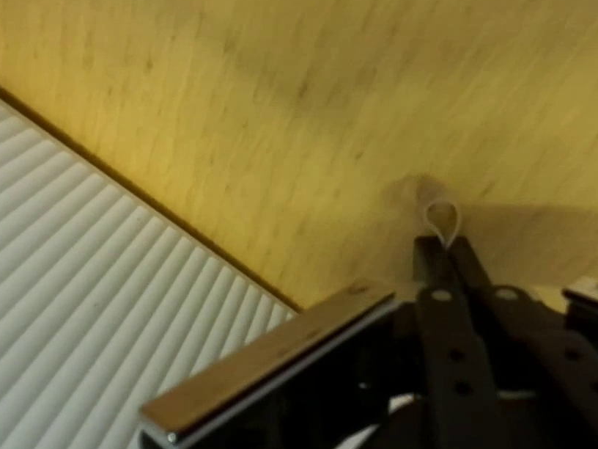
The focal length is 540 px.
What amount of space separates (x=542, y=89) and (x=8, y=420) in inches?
6.28

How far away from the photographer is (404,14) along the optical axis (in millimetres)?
141

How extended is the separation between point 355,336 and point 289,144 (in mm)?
83

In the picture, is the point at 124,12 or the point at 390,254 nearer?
the point at 124,12

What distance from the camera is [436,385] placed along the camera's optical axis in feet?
0.282

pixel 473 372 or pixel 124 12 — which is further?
pixel 124 12

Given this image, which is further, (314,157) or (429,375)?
(314,157)

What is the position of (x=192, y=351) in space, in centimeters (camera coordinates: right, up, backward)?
(-3.4, -4.1, -17.7)

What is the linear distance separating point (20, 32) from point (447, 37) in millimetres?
135

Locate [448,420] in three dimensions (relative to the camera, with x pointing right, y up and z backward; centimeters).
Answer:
(2.2, -2.9, -7.7)

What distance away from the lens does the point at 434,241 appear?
0.568 ft

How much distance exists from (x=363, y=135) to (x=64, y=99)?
0.340ft

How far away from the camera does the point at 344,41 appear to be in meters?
0.151

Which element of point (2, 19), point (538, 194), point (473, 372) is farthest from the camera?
point (2, 19)

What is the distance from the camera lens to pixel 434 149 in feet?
0.529

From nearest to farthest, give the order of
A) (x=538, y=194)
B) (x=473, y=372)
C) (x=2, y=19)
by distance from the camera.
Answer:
(x=473, y=372), (x=538, y=194), (x=2, y=19)

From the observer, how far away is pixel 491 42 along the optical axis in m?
0.138

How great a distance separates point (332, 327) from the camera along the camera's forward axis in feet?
0.370

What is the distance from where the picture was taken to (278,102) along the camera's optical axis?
168 mm

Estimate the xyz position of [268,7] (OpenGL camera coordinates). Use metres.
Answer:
(-0.008, 0.061, -0.152)

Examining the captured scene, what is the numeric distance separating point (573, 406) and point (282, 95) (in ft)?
0.394

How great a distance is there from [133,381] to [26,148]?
84 mm

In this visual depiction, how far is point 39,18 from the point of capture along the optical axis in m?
0.176
